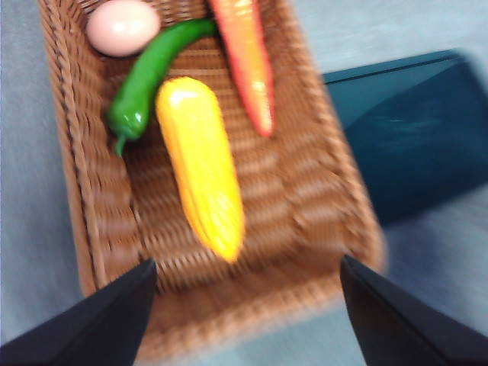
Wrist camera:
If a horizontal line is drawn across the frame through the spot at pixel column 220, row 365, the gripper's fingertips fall above it.
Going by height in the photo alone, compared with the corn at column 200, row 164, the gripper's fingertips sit lower.
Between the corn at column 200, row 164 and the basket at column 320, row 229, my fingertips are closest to the corn.
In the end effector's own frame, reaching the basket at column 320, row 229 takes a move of 5.6 cm to the right, 6.1 cm down and 14.3 cm forward.
